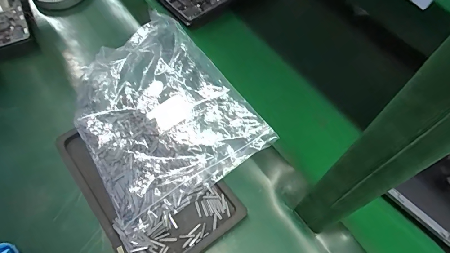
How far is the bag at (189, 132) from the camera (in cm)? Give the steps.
Opposite edges: (119, 233), (260, 116)
True span: about 26.6 cm
Span in the image = sqrt((260 - 119)^2 + (233 - 116)^2) = 183 px
Focal length: about 300 px
Depth = focal length * true span / span in the image = 300 * 26.6 / 183 = 43.6 cm
